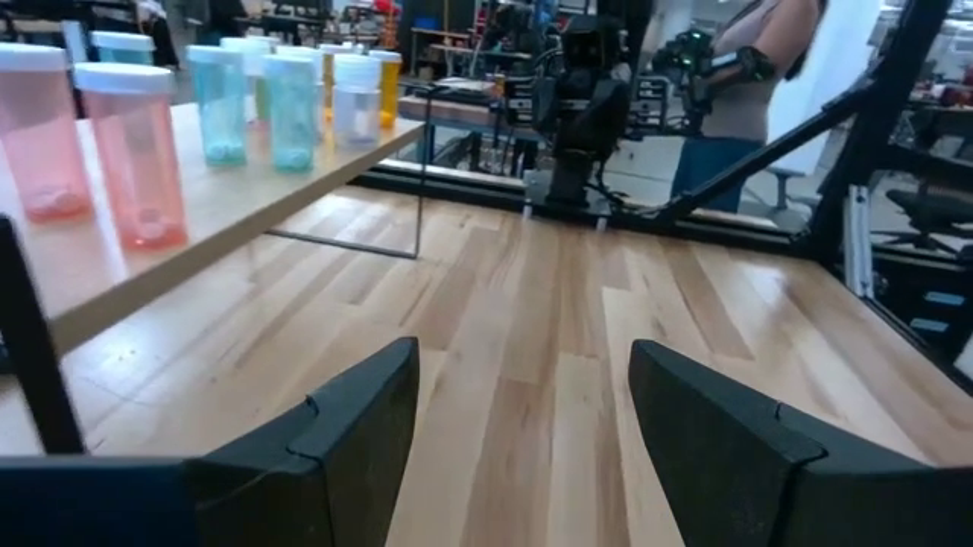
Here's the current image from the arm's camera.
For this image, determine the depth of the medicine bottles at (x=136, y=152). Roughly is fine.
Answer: 0.17 m.
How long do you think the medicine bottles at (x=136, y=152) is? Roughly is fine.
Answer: 0.07 m.
